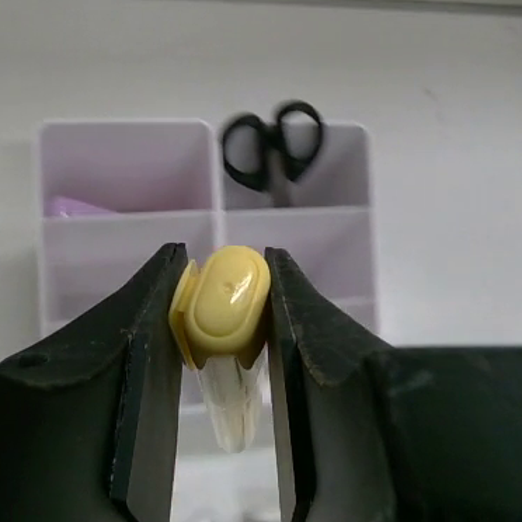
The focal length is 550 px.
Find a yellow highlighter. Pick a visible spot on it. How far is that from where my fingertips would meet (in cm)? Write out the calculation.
Where the fingertips would meet: pixel (227, 257), depth ≈ 14.9 cm
Yellow highlighter: pixel (215, 316), depth ≈ 10.7 cm
Forward = object depth - fingertip depth = 10.7 - 14.9 = -4.2 cm
Right of the fingertips ≈ -0.1 cm
Down from the fingertips ≈ 0.7 cm
Total distance = √(forward² + right² + down²) = √((-4.2)² + (-0.1)² + 0.7²) = 4.3 cm
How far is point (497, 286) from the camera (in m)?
0.459
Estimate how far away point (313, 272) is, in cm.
39.9
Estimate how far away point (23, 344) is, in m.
0.357
